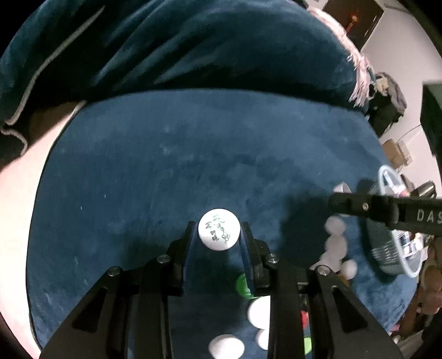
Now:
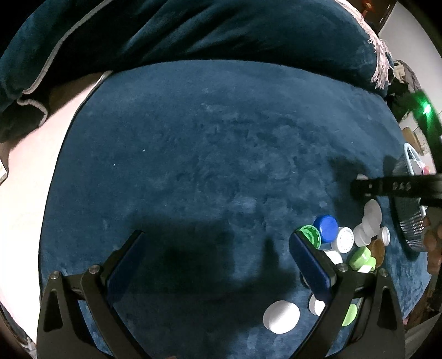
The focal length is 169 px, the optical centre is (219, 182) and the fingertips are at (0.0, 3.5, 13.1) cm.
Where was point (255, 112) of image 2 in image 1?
[212, 151]
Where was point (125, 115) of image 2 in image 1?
[92, 156]
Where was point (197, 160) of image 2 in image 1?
[150, 207]
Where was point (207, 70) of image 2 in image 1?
[173, 103]
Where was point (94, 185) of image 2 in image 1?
[66, 224]
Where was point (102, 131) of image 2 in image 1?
[72, 171]
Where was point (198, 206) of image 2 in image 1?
[149, 251]
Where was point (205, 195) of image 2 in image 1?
[155, 241]
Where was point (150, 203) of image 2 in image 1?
[110, 246]
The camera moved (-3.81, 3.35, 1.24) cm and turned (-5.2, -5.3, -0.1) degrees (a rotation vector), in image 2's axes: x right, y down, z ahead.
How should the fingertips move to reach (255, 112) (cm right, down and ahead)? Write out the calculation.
Match in image 1: (212, 151)
Lens distortion: too large to triangulate
Depth by eye ≈ 21.6 cm
Right of the camera ≈ 4.9 cm
Down from the camera ≈ -9.8 cm
Offset = (right, down, depth) - fingertips = (4.9, -9.8, 21.6) - (0.0, 3.5, 13.1) = (4.9, -13.3, 8.5) cm
Between the fingers? no
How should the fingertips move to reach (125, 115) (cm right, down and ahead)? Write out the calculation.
Match in image 1: (92, 156)
Lens distortion: too large to triangulate
Depth by eye ≈ 18.5 cm
Right of the camera ≈ -12.4 cm
Down from the camera ≈ -8.8 cm
Offset = (right, down, depth) - fingertips = (-12.4, -8.8, 18.5) - (0.0, 3.5, 13.1) = (-12.4, -12.3, 5.4) cm
Between the fingers? no
